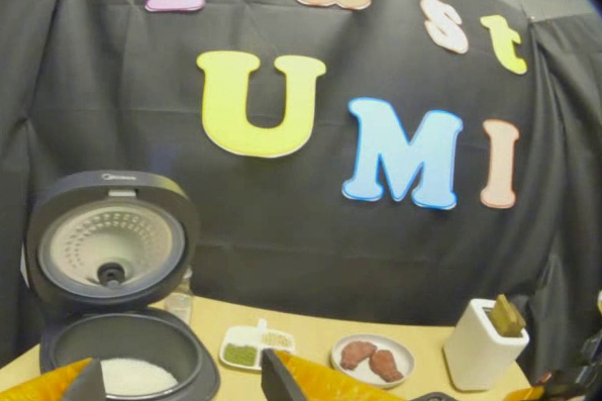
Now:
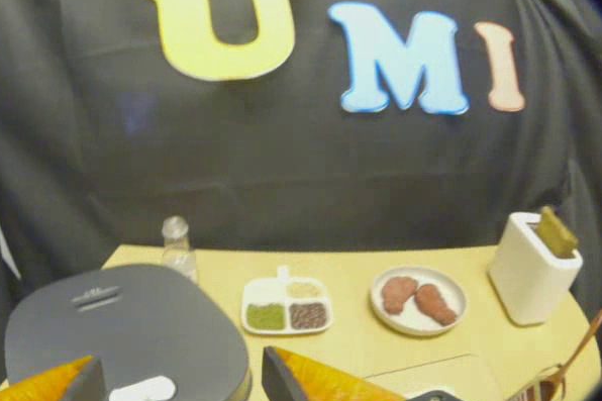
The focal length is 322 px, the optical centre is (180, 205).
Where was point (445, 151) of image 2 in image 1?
[428, 240]
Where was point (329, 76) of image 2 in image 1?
[337, 164]
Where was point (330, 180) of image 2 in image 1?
[318, 252]
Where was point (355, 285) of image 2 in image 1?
[320, 342]
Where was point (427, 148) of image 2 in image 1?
[412, 237]
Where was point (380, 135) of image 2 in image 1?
[371, 222]
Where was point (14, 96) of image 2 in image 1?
[67, 130]
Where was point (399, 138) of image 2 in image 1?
[387, 226]
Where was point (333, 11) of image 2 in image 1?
[353, 105]
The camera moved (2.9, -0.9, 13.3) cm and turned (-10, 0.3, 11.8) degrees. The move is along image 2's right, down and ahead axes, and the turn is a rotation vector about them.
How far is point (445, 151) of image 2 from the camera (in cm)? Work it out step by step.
In image 1: (428, 240)
Lens distortion: too large to triangulate
Depth by eye ~ 61.2 cm
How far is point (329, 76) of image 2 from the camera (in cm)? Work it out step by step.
In image 1: (337, 164)
Lens distortion: too large to triangulate
Depth by eye ~ 61.6 cm
